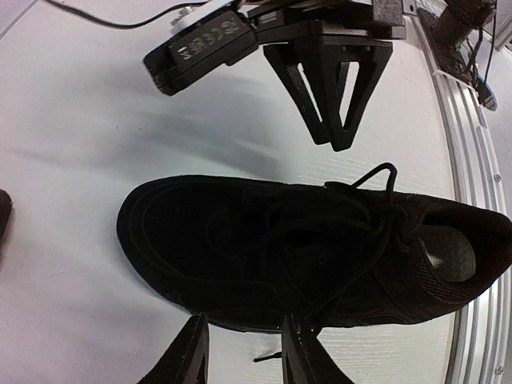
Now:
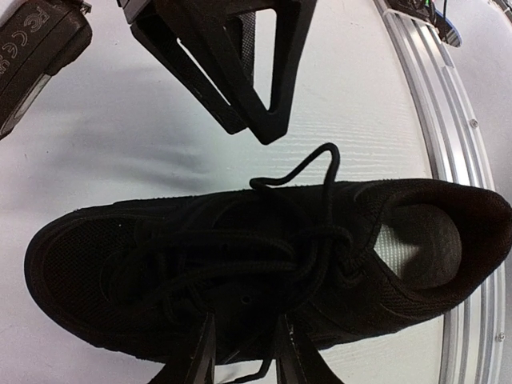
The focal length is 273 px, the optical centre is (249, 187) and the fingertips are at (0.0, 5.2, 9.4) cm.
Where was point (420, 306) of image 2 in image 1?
[444, 290]
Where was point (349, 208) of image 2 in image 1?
[403, 202]
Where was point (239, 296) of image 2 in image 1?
[318, 257]
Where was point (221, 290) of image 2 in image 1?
[306, 249]
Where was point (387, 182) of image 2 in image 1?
[427, 196]
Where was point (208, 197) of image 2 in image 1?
[295, 185]
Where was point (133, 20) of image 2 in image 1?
[269, 43]
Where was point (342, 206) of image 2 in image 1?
[398, 201]
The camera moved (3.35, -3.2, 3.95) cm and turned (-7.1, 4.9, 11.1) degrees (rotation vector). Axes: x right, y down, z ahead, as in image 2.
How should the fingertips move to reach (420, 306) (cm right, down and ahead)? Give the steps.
Match in image 1: (444, 290)
Lens distortion: too large to triangulate
Estimated depth ~ 9.9 cm
Right of the camera ~ 7.8 cm
Down from the camera ~ 5.4 cm
From the fingertips = (right, down, depth) - fingertips = (7.8, 5.4, 9.9) - (0.0, 5.2, 9.4) = (7.8, 0.2, 0.5) cm
Between the fingers? no
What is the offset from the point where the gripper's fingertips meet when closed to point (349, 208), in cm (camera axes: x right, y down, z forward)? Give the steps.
Match in image 1: (403, 202)
Lens distortion: significant, but it mostly cancels in the depth
Without the rotation = (403, 202) rotated by (7.1, -4.9, -11.1) degrees = (371, 142)
Parallax in y = 142 - 208 = -66 px
Pixels from centre = 142 - 187 = -45 px
Depth = (focal length * move down - pixels from centre * move ahead) / parallax = (273 * (-3.2) - (-45) * 3.95) / (-66) = (-873.6 - (-177.75)) / (-66) = -695.85 / (-66) = 10.5 cm
Right of the camera ~ 4.0 cm
Down from the camera ~ 0.9 cm
From the fingertips = (right, down, depth) - fingertips = (4.0, 0.9, 10.5) - (0.0, 5.2, 9.4) = (4.0, -4.3, 1.1) cm
Between the fingers? no
